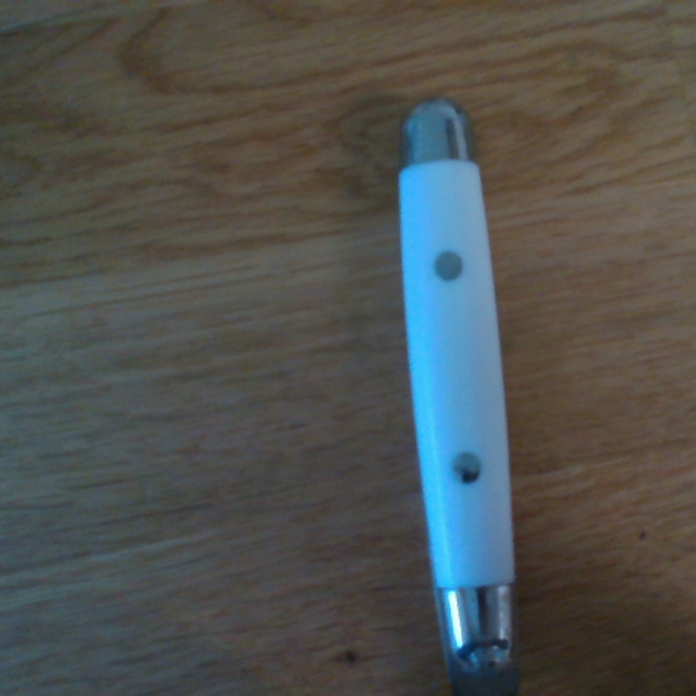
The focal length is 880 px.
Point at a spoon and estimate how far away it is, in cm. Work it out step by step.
Position in the image: (456, 393)
Edges: (412, 402), (504, 394)
Size in the image = √((504 − 412)² + (402 − 394)²) = 92 px
Physical size ≈ 1.5 cm
Depth = focal length × physical size / size in the image = 880 × 1.5 / 92 = 14.3 cm
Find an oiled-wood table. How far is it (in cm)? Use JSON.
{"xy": [139, 364], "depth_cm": 15.7}
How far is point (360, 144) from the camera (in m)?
0.164
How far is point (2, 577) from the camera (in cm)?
15.1
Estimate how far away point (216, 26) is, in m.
0.168
